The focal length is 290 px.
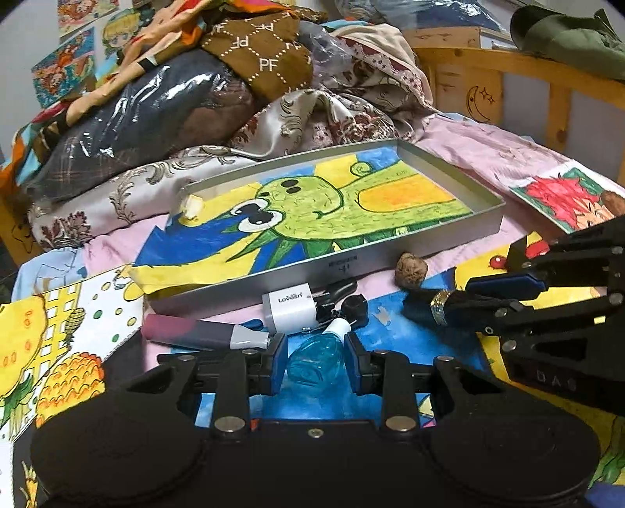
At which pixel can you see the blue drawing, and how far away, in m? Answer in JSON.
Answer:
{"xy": [390, 336], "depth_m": 0.208}

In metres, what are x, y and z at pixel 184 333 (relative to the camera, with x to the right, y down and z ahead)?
(-0.103, 0.050, 0.209)

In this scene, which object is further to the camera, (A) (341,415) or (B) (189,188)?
(B) (189,188)

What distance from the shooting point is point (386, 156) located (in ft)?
1.44

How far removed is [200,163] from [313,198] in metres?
0.20

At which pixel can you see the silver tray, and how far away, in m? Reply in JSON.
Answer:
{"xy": [461, 235], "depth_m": 0.258}

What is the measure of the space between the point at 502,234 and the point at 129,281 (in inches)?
16.20

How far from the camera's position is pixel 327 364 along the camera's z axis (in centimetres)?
14.9

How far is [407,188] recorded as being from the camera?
36.5 centimetres

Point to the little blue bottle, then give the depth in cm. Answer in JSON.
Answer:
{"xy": [314, 358], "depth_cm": 14.9}

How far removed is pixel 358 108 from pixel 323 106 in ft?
0.36

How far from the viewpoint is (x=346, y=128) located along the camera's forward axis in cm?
47.8

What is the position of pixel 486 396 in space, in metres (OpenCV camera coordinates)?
(0.046, 0.034, 0.064)

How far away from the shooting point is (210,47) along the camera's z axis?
0.41 metres

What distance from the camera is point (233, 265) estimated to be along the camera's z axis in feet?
0.95

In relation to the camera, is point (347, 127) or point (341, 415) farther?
point (347, 127)

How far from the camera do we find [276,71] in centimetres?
43.5

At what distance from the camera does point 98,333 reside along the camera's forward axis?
223mm

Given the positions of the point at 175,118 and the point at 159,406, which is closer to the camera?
the point at 159,406

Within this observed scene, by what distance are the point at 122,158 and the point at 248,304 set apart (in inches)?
14.31
